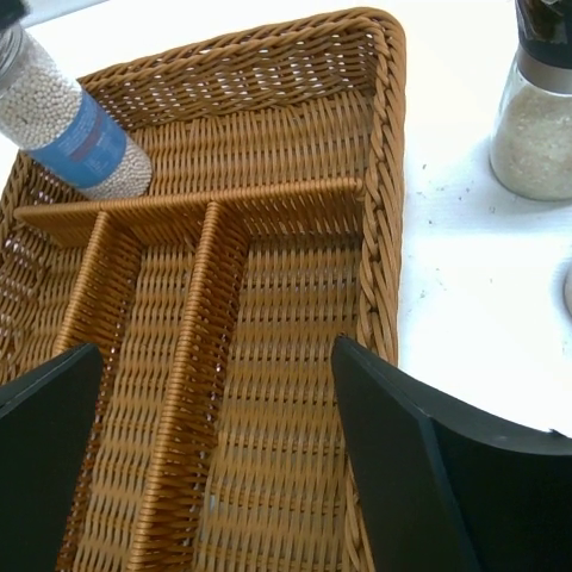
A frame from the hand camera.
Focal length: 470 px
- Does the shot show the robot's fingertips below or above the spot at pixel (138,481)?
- above
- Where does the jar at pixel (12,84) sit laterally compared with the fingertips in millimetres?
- 117 mm to the left
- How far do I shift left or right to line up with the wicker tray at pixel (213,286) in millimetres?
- 4 mm to the left
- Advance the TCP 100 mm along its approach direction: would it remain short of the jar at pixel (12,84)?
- yes
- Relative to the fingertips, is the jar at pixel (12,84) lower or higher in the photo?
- higher
